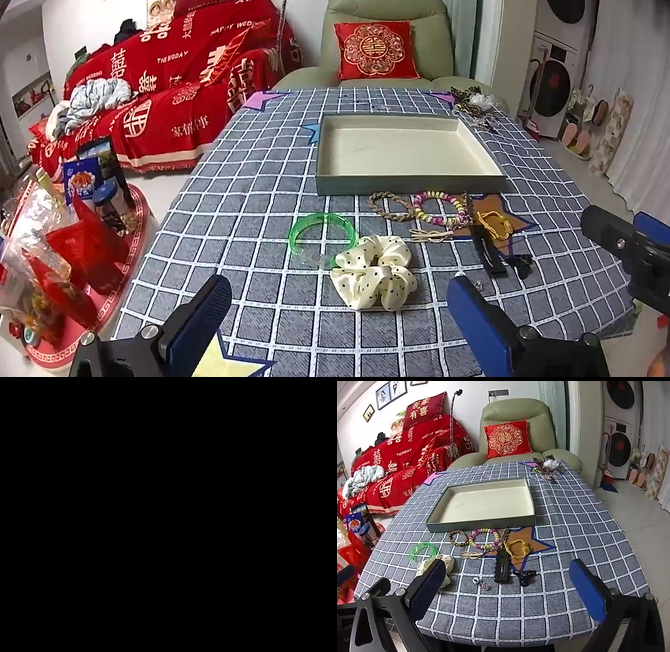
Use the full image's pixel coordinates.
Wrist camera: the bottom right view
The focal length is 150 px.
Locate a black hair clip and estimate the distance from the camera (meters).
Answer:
(502, 568), 0.270 meters

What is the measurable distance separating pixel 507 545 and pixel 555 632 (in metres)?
0.21

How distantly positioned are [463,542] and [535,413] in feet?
4.80

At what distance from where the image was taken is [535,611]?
0.659ft

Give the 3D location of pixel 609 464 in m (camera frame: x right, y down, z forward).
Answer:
(1.357, -0.675, 1.430)

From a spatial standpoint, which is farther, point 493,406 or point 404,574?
point 493,406

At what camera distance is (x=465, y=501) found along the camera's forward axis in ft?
1.56

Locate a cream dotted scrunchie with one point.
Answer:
(447, 561)

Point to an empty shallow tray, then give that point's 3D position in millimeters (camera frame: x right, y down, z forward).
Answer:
[485, 523], at (-44, 16, 347)

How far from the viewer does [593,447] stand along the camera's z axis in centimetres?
113.0

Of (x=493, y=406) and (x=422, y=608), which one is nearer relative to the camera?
(x=422, y=608)

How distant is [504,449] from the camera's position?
1.18 m

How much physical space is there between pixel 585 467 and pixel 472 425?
1.48 m

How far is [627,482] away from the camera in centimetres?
159.2

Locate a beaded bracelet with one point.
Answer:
(485, 539)

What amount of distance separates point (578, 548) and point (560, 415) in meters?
1.43

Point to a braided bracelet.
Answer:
(458, 538)

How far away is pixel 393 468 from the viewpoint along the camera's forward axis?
1.57 m

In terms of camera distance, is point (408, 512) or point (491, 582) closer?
point (491, 582)

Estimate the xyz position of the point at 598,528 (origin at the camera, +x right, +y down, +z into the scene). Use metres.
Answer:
(0.245, 0.030, 0.317)

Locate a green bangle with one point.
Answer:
(424,550)

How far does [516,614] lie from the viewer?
0.660ft

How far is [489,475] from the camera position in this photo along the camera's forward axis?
0.62m
